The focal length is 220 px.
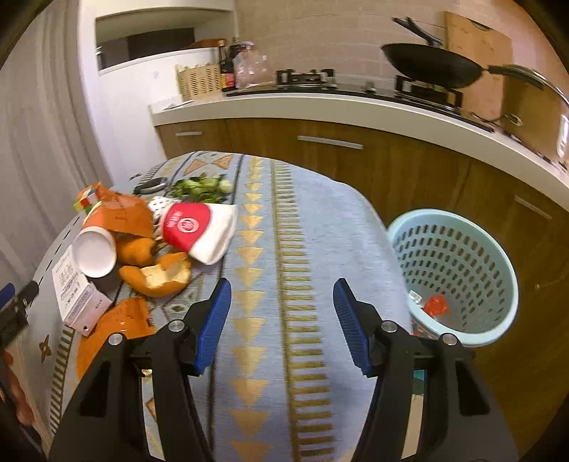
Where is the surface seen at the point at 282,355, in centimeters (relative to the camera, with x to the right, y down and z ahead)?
(-0.2, 9.7, 15.2)

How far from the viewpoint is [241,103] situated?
0.46 metres

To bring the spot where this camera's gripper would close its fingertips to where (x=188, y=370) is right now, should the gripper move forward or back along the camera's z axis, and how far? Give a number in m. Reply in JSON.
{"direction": "back", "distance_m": 0.069}

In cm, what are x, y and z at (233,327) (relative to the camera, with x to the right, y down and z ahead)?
(-4.3, 8.2, 17.0)

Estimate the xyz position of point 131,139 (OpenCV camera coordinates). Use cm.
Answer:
(-56.8, -34.1, 61.4)

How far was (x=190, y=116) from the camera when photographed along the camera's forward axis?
1.872 ft

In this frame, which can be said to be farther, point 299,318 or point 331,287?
point 331,287

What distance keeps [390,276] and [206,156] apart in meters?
0.42

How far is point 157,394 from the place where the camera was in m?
0.04

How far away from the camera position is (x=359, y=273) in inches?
8.17

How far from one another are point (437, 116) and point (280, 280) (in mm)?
388

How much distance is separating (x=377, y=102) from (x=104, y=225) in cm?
47.7

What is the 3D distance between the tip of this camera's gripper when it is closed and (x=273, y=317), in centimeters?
6.1

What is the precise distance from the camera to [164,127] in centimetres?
67.0

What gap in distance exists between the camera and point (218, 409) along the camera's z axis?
117mm

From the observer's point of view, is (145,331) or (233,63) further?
(233,63)

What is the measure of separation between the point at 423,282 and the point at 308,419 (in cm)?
45.1

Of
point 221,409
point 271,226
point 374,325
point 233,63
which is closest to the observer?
point 374,325

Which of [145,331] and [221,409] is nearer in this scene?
[221,409]

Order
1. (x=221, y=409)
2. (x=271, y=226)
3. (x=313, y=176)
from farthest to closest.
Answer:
1. (x=313, y=176)
2. (x=271, y=226)
3. (x=221, y=409)

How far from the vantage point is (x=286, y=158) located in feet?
1.72

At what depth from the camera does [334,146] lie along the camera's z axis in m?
0.44

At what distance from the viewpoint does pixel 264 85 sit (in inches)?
29.43

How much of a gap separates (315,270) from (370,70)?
3.014 feet

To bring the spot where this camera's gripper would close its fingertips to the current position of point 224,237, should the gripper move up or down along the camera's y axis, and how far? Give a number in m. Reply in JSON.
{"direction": "up", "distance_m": 0.030}

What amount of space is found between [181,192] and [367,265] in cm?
26.6

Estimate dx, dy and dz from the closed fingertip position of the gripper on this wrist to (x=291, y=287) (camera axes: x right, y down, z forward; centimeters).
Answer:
(0.6, 1.5, 7.0)
